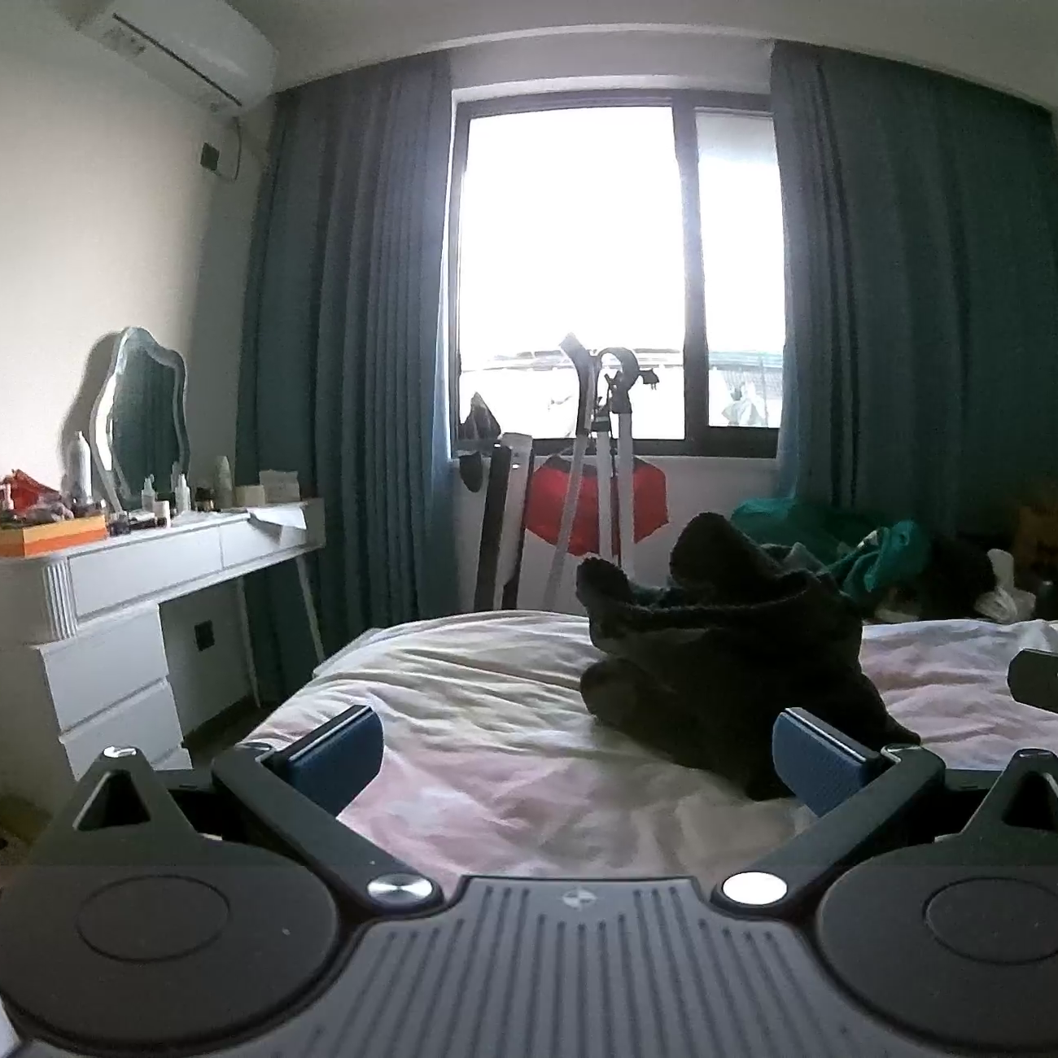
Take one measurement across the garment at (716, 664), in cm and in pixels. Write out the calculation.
Physical span ≈ 26.7 cm
Opposite edges: (594, 714), (854, 609)
Span in the image = √((854 − 594)² + (714 − 609)²) = 280 px
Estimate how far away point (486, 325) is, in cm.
214.5
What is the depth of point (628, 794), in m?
0.458
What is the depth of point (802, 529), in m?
1.698
